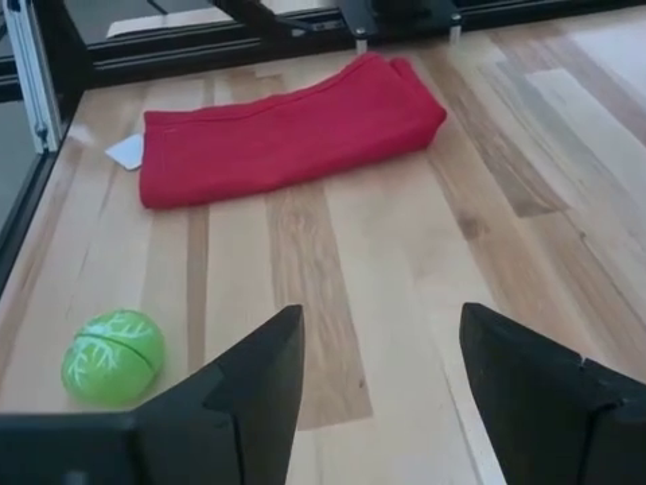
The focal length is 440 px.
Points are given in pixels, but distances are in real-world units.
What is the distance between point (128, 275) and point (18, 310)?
0.071 meters

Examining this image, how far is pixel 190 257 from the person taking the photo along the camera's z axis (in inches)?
12.12

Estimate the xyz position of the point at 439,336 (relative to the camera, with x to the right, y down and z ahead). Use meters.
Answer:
(0.068, 0.054, 0.250)

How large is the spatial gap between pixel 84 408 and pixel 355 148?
24.7 centimetres

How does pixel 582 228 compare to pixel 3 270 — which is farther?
pixel 3 270

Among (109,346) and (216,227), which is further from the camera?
(216,227)

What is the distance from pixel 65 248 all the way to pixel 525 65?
1.475 ft

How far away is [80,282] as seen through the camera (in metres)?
0.303

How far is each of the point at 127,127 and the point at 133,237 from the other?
0.153 metres

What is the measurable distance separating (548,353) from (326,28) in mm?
474

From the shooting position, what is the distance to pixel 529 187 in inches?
12.63

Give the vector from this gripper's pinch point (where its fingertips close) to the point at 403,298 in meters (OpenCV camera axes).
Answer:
(0.034, 0.015, 0.161)

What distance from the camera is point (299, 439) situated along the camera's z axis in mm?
220

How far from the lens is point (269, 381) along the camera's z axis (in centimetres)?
7.2

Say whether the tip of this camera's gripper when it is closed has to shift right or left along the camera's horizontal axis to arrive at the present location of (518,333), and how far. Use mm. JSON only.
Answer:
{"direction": "right", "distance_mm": 23}

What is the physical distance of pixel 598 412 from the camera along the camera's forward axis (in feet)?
0.183

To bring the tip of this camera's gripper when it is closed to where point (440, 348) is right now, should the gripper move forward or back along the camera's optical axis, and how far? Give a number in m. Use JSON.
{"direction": "forward", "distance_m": 0.136}

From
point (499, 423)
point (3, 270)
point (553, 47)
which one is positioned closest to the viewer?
point (499, 423)

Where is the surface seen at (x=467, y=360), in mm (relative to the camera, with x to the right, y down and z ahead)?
(33, 27, 98)

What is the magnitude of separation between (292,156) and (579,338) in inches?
9.35

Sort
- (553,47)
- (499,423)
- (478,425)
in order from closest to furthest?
(499,423) → (478,425) → (553,47)

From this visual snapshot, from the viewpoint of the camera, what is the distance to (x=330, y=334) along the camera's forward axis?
0.846 feet

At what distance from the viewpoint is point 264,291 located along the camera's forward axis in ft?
0.929

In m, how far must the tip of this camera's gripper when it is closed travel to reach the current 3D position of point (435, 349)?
0.150

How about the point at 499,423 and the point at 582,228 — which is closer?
the point at 499,423

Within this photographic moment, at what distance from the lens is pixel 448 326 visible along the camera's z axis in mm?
253

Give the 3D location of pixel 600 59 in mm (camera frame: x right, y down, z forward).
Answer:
(284, -186, 431)
